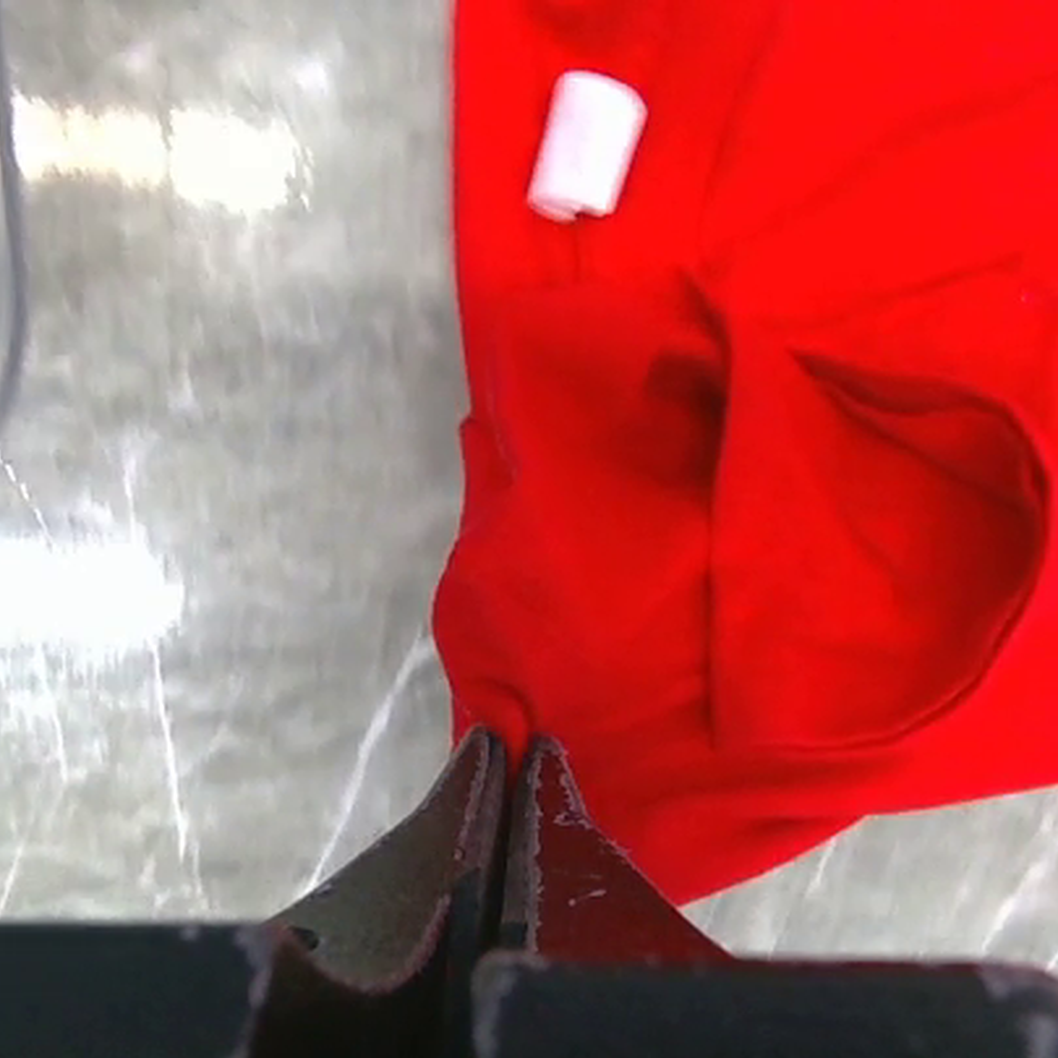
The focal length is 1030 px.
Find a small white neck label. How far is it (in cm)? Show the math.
Position in the image: (589, 144)
Endpoints: (543, 138), (629, 161)
Size in pixels = √((629 - 543)² + (161 - 138)²) = 89 px
Actual size ≈ 1.7 cm
Distance from the camera = focal length · actual size / size in pixels = 1030 · 1.7 / 89 = 19.7 cm
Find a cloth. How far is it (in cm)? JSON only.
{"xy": [879, 445], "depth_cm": 23.2}
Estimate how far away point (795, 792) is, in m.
0.242
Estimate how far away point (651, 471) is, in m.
0.214
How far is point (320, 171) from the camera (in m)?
0.204
